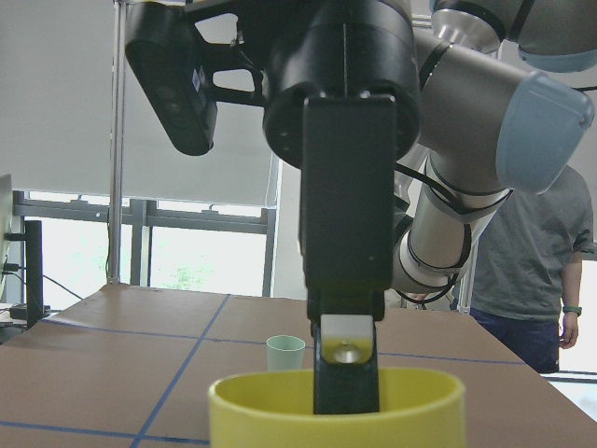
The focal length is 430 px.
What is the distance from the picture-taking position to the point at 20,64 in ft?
8.204

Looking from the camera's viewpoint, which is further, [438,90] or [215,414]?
[438,90]

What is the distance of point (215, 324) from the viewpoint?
115.5 centimetres

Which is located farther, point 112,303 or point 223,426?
point 112,303

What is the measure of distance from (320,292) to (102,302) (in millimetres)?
1255

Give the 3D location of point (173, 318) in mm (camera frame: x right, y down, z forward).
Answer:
(-338, 250, 1166)

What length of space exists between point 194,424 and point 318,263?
66.7 cm

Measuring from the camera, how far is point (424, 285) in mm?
505

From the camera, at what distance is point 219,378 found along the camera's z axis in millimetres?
865

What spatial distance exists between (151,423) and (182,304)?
24.43 inches

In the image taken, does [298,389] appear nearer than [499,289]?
Yes

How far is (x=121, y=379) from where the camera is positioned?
0.825 meters

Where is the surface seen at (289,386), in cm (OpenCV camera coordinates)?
(-0.3, 5.9, 15.7)

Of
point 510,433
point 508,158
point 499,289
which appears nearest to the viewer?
point 508,158

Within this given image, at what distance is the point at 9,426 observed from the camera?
25.56 inches

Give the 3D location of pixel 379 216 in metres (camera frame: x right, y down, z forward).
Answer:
(0.026, -0.003, 0.138)

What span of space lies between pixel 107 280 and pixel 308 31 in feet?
4.688

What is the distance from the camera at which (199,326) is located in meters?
1.137

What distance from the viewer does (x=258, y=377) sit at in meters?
0.152

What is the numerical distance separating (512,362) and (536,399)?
7.25 inches

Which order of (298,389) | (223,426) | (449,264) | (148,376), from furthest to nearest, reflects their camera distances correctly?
1. (148,376)
2. (449,264)
3. (298,389)
4. (223,426)

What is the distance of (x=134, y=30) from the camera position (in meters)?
0.180

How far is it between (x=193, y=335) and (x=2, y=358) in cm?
39.3
